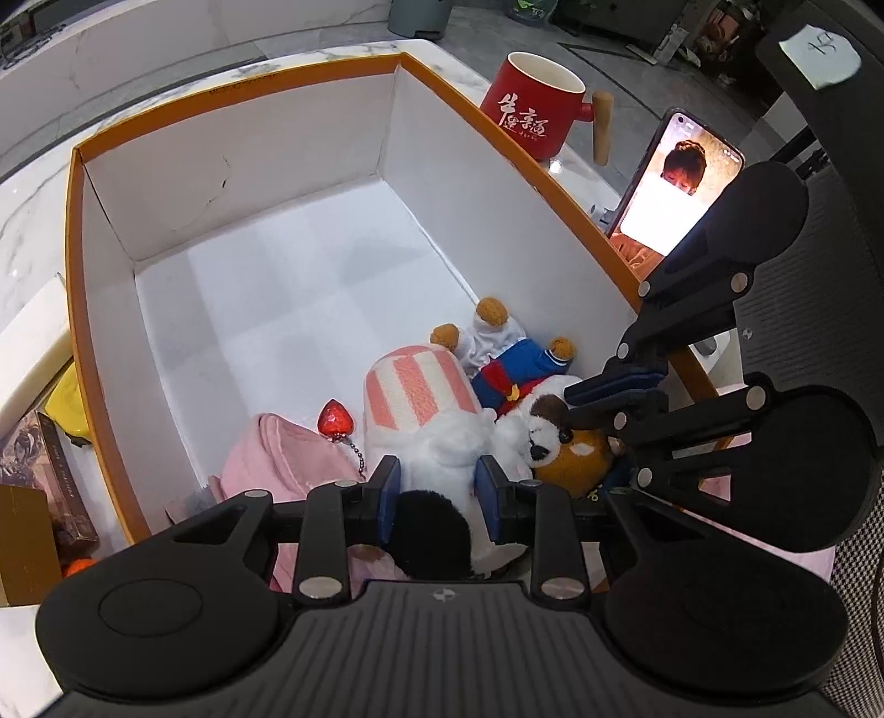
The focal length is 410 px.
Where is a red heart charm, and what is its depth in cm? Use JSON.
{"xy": [336, 422], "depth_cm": 21.5}
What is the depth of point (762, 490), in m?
0.082
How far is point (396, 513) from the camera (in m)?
0.125
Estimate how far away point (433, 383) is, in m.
0.160
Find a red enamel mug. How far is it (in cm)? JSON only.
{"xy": [535, 98], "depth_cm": 30.1}
